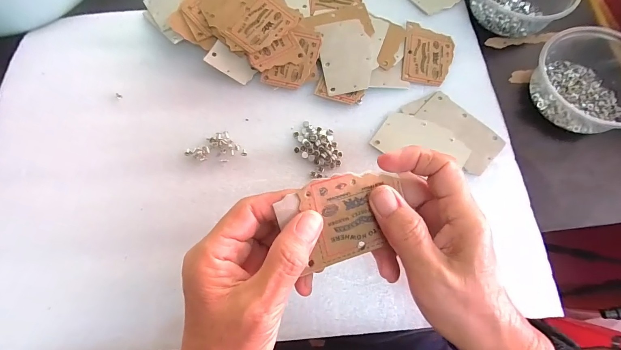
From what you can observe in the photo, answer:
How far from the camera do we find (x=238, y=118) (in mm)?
324

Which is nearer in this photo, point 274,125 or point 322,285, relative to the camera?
point 322,285

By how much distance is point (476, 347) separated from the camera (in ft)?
0.586

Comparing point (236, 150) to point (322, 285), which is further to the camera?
point (236, 150)

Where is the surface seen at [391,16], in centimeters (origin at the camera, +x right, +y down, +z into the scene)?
(9.4, -18.3, 35.9)

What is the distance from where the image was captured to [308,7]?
1.190ft

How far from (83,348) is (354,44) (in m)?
0.376

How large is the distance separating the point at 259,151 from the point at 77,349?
22.5cm

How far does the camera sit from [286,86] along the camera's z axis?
0.332 metres

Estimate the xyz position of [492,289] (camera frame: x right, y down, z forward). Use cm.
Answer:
(10.3, 6.5, 17.5)

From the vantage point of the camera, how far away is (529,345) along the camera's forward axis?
0.178 metres

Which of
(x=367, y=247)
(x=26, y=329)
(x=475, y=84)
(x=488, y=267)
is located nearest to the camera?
(x=488, y=267)

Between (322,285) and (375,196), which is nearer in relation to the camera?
(375,196)

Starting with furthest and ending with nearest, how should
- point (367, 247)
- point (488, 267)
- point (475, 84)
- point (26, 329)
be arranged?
point (475, 84), point (26, 329), point (367, 247), point (488, 267)

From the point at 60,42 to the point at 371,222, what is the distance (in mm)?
398

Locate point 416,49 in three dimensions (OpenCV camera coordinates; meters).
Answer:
(0.118, -0.139, 0.344)

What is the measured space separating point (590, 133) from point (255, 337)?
37.0 centimetres

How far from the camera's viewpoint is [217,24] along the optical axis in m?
0.333

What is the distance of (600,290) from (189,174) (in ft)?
1.644

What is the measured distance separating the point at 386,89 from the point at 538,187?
17.2 cm

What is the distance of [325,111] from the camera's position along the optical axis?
32.2 centimetres

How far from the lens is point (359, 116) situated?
12.61 inches

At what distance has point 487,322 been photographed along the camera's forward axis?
173 millimetres
